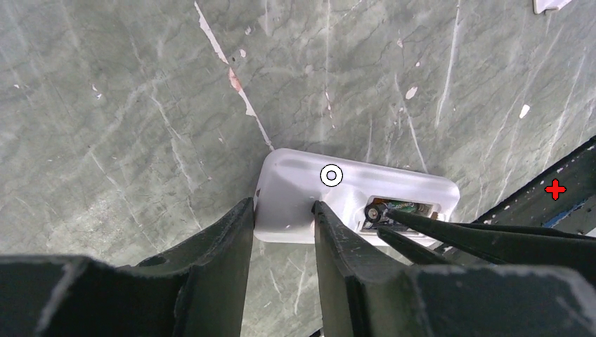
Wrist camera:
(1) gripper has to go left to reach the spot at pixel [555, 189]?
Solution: No
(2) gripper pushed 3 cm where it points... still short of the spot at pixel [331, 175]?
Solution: No
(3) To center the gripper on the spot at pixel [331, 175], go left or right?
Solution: Right
